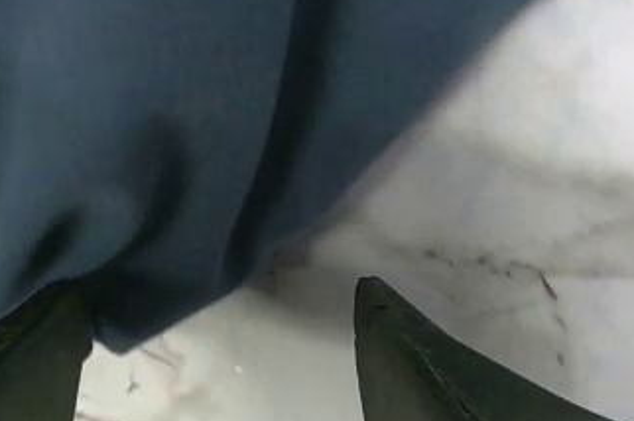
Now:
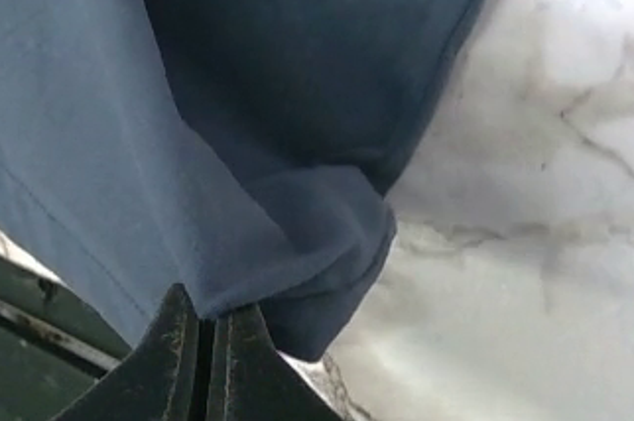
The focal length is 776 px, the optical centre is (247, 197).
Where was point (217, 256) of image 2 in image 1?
moved
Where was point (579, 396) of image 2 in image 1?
out of view
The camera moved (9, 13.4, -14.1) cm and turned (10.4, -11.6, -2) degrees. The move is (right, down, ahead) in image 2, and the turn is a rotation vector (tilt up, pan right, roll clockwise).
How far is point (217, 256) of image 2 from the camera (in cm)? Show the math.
Match in image 1: it moved, so can't triangulate
Depth ≈ 14.4 cm
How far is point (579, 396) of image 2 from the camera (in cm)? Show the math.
Match in image 1: out of view, so can't triangulate
Depth ≈ 22.6 cm
